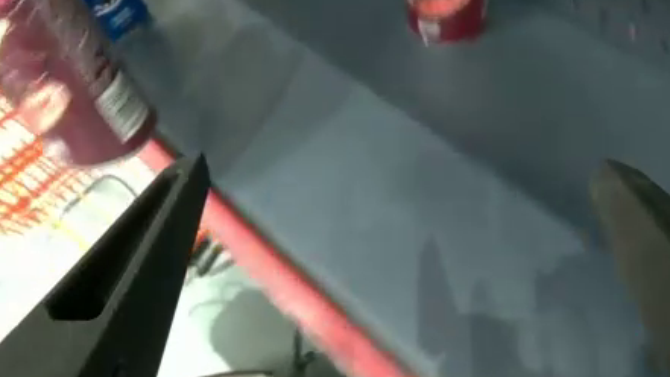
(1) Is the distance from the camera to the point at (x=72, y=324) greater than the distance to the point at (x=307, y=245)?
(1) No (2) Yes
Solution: 1
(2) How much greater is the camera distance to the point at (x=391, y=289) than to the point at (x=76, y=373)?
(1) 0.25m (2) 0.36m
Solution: 1
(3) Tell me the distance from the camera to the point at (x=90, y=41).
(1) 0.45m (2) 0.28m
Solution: 2
